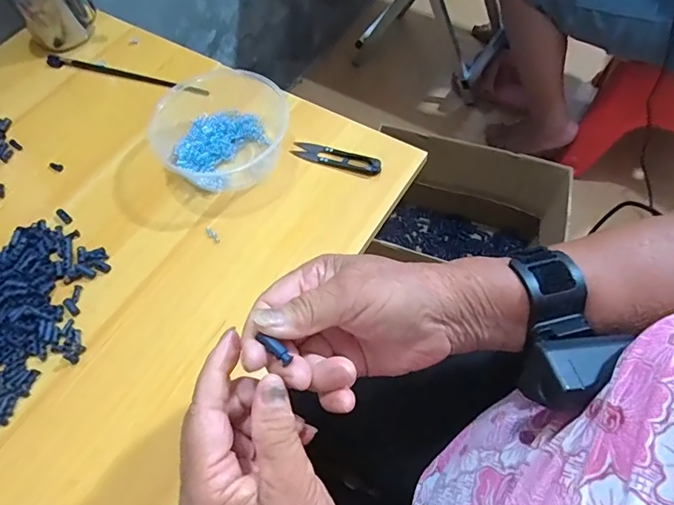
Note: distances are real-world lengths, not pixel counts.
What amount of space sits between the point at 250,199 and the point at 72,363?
0.23m

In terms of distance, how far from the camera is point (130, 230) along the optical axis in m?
0.47

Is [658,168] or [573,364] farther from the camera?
[658,168]

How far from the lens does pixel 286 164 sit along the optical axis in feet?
1.66

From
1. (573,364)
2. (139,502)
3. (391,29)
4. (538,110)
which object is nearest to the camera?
(573,364)

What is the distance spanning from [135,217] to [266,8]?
0.79 m

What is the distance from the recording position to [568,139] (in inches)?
39.72

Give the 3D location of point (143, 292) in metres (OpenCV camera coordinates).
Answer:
(-0.185, 0.038, 0.435)

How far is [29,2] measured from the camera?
1.850ft

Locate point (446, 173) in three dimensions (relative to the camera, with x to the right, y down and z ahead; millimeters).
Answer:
(218, -158, 911)

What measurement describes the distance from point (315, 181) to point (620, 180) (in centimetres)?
94.3

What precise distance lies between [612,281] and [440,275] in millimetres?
100

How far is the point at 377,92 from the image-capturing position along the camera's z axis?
48.66 inches

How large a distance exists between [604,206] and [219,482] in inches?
42.26

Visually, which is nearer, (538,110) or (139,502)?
(139,502)

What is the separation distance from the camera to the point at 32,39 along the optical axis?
0.61m

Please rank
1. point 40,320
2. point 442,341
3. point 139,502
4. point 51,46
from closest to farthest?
point 442,341 < point 139,502 < point 40,320 < point 51,46

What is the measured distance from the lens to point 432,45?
1.27 metres

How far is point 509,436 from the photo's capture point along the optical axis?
11.66 inches

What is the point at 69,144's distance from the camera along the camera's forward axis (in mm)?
532

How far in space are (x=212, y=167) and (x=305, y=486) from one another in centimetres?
36.6

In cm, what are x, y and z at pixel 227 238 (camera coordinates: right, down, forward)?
(-11.3, -1.4, 46.8)

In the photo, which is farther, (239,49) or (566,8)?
(239,49)
